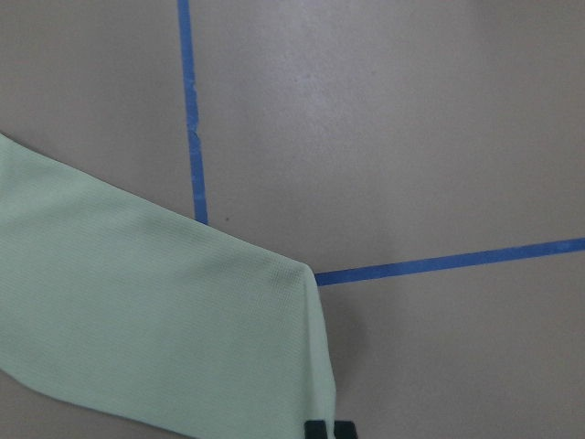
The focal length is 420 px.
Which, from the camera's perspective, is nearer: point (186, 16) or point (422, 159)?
point (422, 159)

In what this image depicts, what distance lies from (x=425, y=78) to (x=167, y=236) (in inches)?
9.84

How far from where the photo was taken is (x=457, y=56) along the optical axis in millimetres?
358

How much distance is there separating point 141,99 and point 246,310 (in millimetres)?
198

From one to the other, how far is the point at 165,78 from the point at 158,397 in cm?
25.8

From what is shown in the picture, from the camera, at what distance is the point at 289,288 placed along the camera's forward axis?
0.328m

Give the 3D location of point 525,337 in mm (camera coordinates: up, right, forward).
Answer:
(-90, 176, 321)

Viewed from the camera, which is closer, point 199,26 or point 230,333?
point 230,333

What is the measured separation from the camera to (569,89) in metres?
0.352

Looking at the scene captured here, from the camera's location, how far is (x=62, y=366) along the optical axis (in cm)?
32.3

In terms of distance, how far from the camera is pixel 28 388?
0.321 meters

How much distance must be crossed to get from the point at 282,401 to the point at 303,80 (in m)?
0.258

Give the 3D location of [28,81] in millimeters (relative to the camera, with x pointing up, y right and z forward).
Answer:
(117, -228, 362)

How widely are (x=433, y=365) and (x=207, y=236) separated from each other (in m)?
0.200

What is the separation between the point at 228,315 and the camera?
326mm

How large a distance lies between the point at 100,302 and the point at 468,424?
294 mm

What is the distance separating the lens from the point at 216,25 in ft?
1.205

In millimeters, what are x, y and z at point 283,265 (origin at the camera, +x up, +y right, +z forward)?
(-37, -8, 331)

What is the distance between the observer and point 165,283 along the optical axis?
332 millimetres

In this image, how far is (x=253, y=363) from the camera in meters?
0.320

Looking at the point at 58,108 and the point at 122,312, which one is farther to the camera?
the point at 58,108
